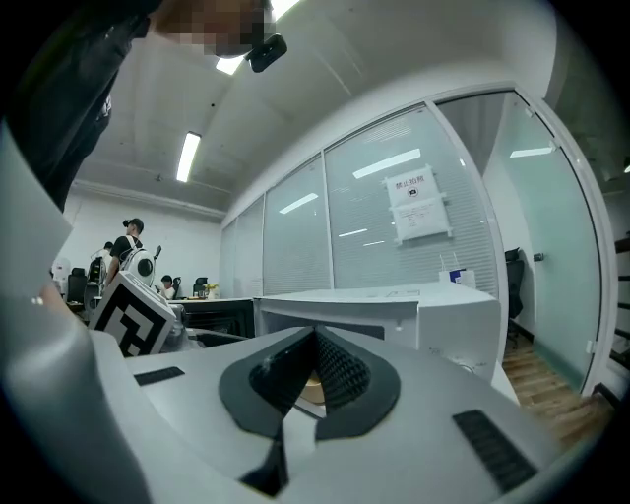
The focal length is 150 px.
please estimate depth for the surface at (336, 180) 125.9 cm.
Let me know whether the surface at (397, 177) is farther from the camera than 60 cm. Yes.
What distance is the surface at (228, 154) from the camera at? 250.7 cm.
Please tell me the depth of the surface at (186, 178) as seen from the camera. 204.4 cm.
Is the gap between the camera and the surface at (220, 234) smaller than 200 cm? No.
